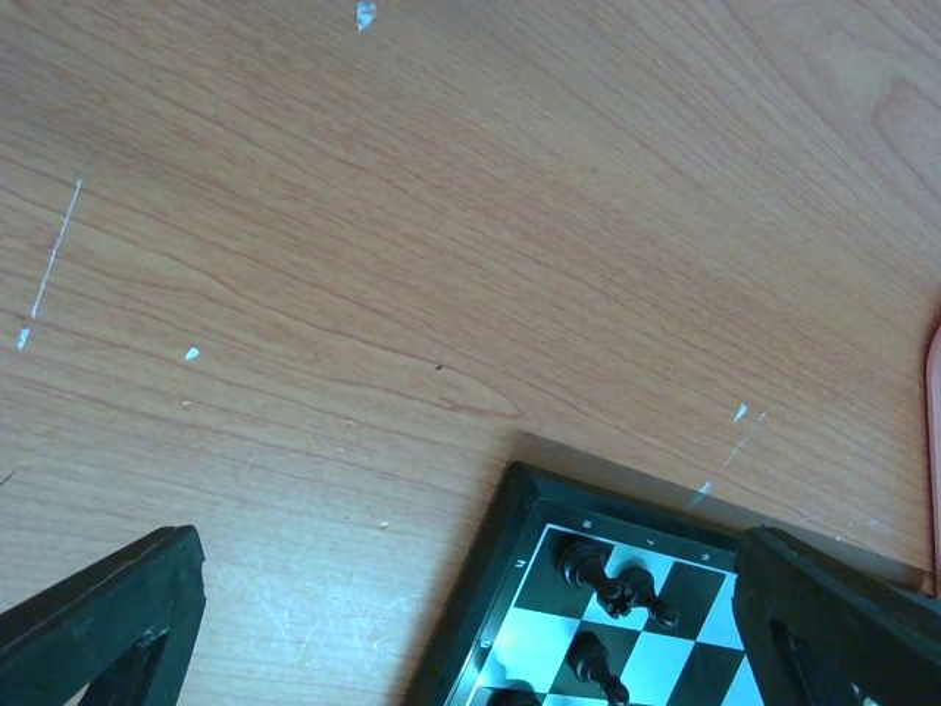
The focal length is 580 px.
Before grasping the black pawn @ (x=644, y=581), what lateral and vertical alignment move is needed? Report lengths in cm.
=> 6.7 right, 9.7 down
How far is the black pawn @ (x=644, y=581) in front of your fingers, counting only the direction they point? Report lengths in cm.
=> 8.9
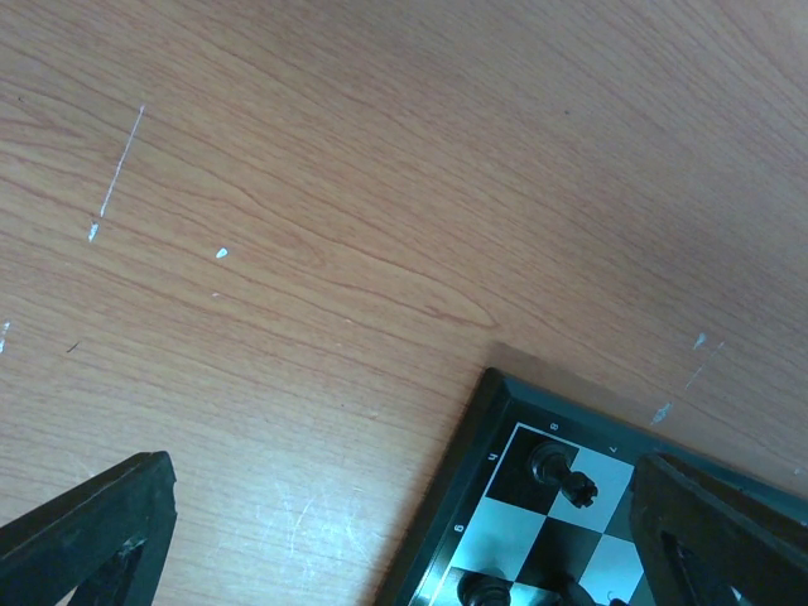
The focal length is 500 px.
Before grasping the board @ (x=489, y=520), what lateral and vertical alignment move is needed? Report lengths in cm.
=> 3.5 right, 9.0 down
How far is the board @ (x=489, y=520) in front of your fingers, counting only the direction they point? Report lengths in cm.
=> 7.1
